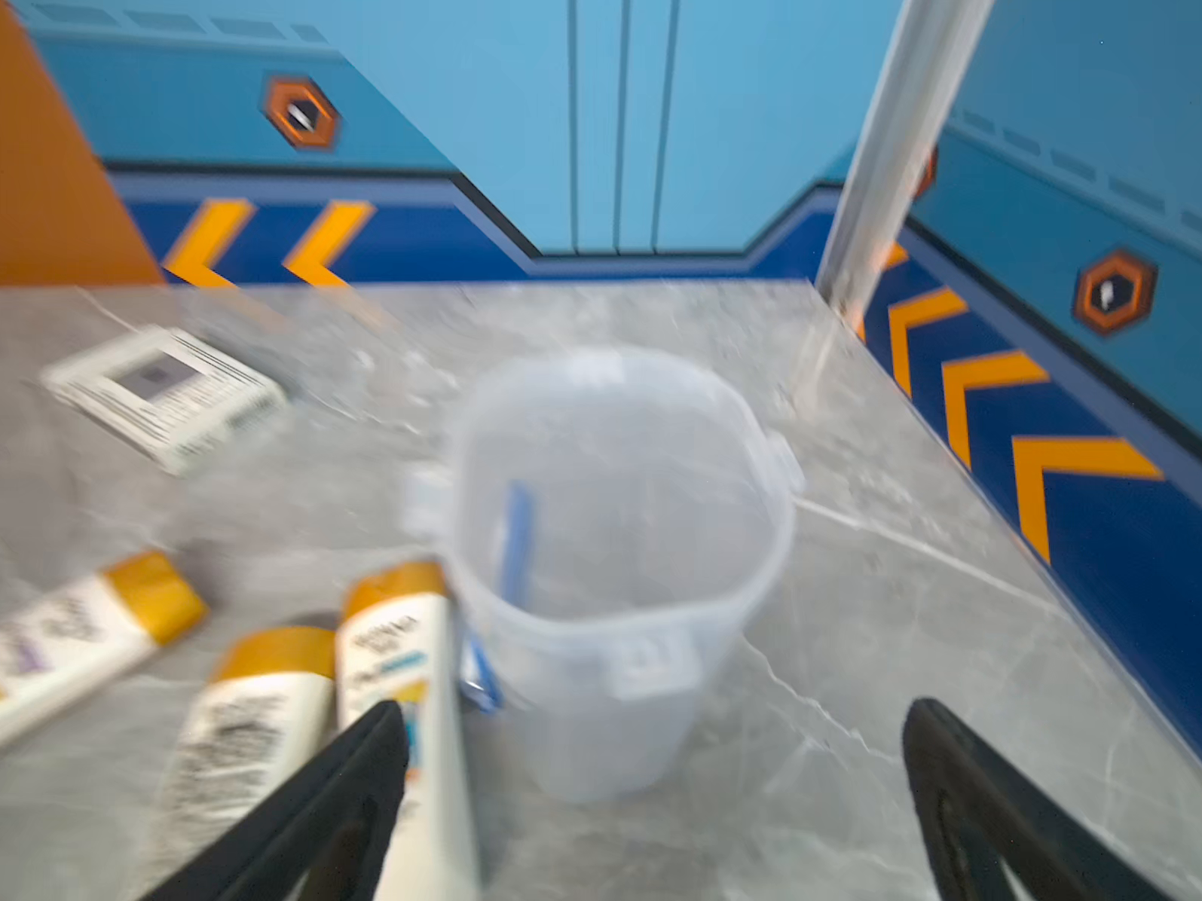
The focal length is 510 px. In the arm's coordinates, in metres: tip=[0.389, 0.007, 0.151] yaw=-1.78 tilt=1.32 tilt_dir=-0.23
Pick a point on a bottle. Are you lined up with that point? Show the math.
Bottle: pixel (396, 645)
Going straight down, the gripper lands at: (624, 880)
Offset right in the picture ≈ -0.094 m
Offset up in the picture ≈ 0.061 m
Picture right, in the arm's axes = (cos(yaw), sin(yaw)) = (cos(-1.78), sin(-1.78)) = (-0.208, -0.978)
Picture up, in the arm's axes = (-sin(yaw), cos(yaw)) = (0.978, -0.208)
Move = offset right × picture right + offset up × picture up = -0.094 × (-0.208, -0.978) + 0.061 × (0.978, -0.208) = (0.079, 0.079) m
Target = tip + move = (0.389, 0.007) + (0.079, 0.079) = (0.468, 0.086) m
Length of the move = √(0.079² + 0.079²) = 0.112 m
Lined up (within 0.02 m)? 0.112 ≥ 0.02, so no
